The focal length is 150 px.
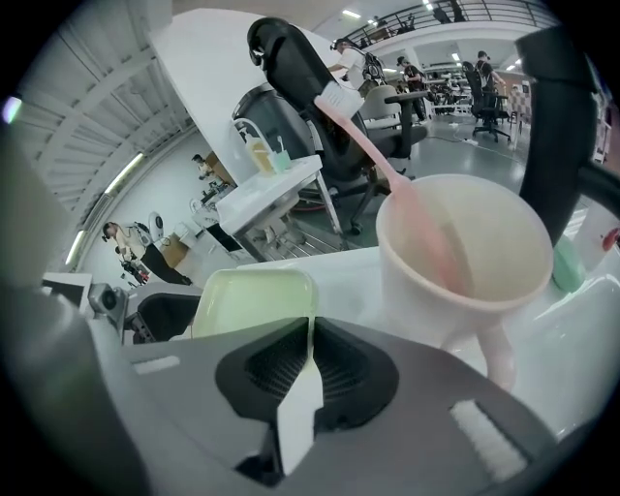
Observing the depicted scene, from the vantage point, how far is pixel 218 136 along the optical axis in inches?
34.99

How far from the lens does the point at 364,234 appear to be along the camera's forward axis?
792mm

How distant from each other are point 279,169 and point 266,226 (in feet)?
0.96

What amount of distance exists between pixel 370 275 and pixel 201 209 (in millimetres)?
1644

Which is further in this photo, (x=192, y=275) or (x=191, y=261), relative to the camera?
(x=191, y=261)

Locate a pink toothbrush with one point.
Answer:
(387, 166)

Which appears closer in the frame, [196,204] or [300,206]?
[300,206]

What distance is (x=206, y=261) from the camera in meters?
2.27

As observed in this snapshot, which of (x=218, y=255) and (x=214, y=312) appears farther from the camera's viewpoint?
(x=218, y=255)

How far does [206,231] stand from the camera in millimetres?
1449

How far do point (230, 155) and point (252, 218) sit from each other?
3.170ft

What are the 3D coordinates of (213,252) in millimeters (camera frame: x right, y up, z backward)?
(-1817, -143, -2363)

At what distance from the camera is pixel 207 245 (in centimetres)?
277.4

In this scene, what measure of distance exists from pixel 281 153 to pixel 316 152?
0.614 feet

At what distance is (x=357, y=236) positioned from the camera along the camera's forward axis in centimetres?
80.2

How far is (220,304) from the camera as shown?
129mm

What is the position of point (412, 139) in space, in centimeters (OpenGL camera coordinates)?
(43.5, 45.9, -48.3)

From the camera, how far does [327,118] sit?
50.2cm
